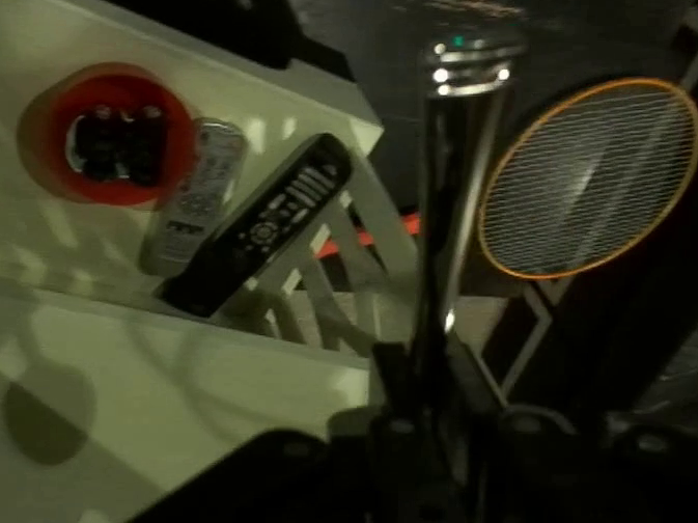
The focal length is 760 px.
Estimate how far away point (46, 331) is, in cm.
37.1
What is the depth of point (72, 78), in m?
0.593
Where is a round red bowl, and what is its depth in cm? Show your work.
Position in the image: (177, 135)
Opposite edges: (44, 128), (192, 141)
Size in pixels = √((192 − 44)² + (141 − 128)²) = 149 px
Physical size ≈ 11.6 cm
Distance = focal length × physical size ÷ size in pixels = 760 × 11.6 ÷ 149 = 59.2 cm
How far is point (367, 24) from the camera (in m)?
0.733
